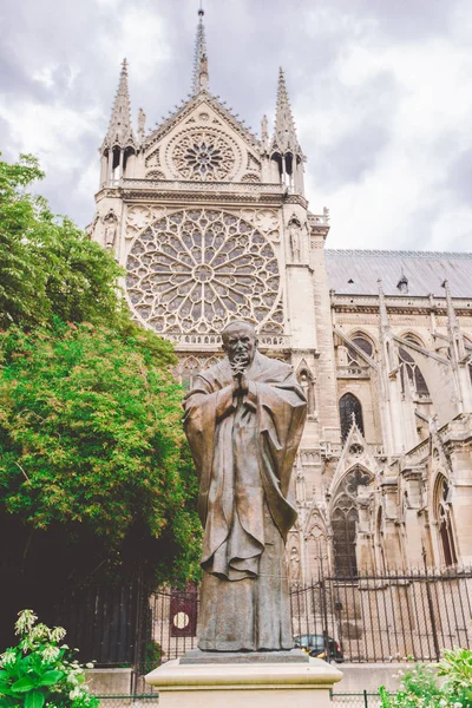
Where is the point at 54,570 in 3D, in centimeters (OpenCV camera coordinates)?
(-390, 466, 1259)

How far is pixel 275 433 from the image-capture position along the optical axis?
387 centimetres

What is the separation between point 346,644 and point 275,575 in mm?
17955

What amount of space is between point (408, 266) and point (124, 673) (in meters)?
39.8

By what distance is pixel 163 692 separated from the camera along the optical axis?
3.05m

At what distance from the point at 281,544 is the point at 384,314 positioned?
24555 mm

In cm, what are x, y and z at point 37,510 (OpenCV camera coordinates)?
(-341, 268, 1002)

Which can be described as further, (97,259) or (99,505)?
(97,259)

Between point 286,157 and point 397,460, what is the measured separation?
58.7 feet

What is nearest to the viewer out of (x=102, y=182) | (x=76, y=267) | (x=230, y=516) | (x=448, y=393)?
(x=230, y=516)

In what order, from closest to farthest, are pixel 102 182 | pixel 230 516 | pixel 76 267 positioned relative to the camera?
pixel 230 516 → pixel 76 267 → pixel 102 182

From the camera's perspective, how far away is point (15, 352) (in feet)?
41.4

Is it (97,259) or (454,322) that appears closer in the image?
(97,259)

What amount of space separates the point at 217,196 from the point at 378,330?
12842 mm

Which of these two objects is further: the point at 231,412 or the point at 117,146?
the point at 117,146

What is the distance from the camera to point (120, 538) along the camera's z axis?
37.2 ft

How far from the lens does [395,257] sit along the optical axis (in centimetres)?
4569

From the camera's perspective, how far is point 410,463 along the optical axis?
783 inches

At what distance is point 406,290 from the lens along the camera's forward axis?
39.3 m

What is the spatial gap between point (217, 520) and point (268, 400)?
84 cm

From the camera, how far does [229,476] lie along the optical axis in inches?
149

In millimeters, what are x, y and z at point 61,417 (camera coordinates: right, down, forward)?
(-3025, 1097, 10164)

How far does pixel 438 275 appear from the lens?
142 ft
